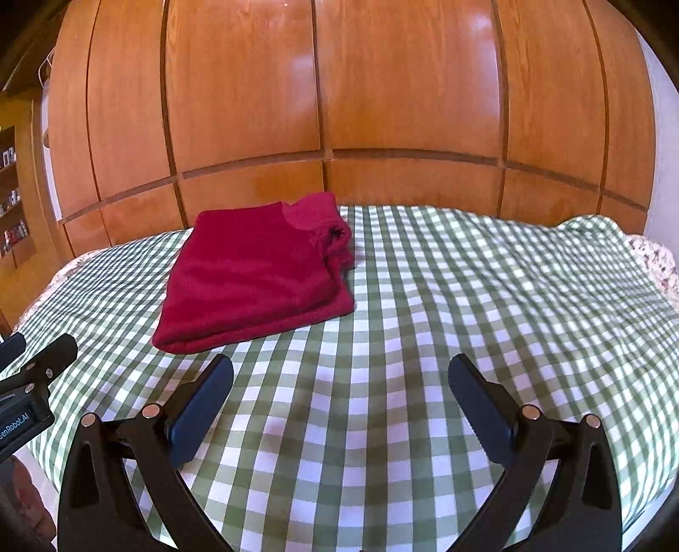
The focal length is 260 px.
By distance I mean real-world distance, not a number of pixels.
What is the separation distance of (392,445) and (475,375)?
9.4 cm

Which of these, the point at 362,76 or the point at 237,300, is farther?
the point at 362,76

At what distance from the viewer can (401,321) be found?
0.819 feet

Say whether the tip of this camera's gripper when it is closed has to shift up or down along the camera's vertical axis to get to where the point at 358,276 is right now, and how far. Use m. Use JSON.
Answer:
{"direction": "up", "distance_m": 0.048}

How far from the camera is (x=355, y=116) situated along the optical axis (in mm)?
445

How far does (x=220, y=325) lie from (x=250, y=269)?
0.066 m

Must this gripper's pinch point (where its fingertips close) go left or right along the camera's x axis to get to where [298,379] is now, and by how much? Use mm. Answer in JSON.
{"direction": "left", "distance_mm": 34}

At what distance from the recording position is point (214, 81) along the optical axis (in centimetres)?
39.8

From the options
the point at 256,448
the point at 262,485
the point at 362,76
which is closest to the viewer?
the point at 262,485

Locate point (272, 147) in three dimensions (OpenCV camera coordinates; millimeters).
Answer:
(-142, -292, 491)

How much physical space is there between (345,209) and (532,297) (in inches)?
14.64

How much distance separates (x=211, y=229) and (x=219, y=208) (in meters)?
0.267

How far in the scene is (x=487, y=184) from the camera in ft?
1.601

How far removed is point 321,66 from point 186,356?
0.544 meters

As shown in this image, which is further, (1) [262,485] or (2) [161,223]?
(2) [161,223]

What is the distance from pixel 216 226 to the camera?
1.164 feet

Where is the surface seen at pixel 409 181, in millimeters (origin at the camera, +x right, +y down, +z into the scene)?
(148, -220, 509)

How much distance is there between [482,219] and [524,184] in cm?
19.2

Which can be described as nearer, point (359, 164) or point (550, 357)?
point (550, 357)

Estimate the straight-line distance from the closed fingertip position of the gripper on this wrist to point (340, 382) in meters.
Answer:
0.084

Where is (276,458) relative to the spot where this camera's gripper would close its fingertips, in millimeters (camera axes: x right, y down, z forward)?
(-41, 73, 8)

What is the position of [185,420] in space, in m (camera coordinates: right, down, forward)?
(-0.049, 0.043, 0.065)

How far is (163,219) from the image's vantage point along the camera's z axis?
0.595 meters

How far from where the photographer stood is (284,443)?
0.484 feet

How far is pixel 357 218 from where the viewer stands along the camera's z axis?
0.480 metres

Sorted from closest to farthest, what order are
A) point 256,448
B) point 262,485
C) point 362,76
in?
1. point 262,485
2. point 256,448
3. point 362,76

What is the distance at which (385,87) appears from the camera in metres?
0.402
